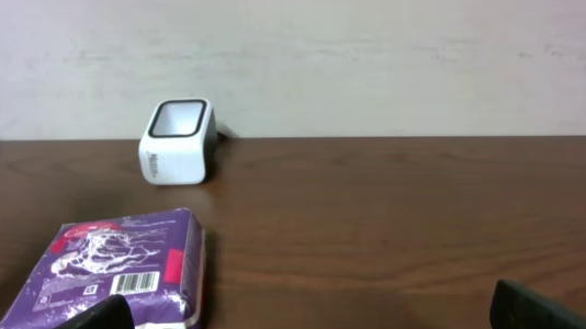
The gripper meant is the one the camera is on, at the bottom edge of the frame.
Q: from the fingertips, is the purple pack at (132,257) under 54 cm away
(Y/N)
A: Y.
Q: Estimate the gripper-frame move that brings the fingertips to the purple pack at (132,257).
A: Left 13.6 cm / down 9.3 cm / forward 16.0 cm.
